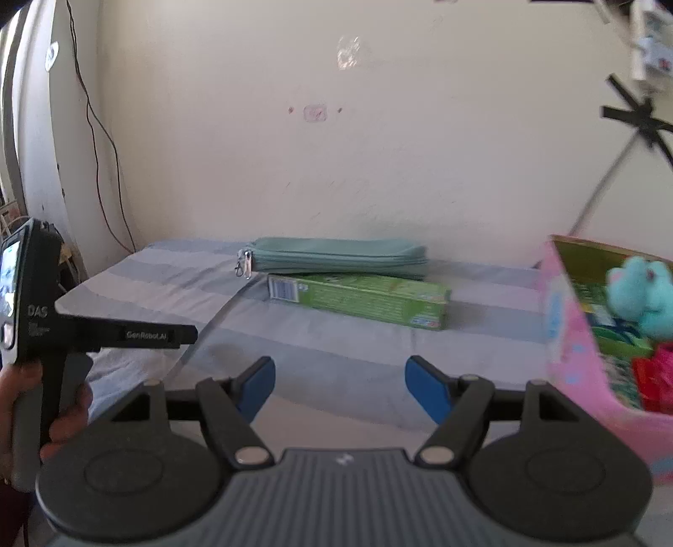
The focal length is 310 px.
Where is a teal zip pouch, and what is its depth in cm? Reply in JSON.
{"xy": [272, 255], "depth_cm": 33.0}
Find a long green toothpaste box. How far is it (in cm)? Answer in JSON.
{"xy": [372, 297], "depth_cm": 31.1}
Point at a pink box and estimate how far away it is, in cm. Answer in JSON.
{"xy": [576, 369], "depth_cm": 16.6}
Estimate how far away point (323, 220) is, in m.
0.49
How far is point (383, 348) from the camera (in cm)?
28.0
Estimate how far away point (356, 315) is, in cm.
32.4
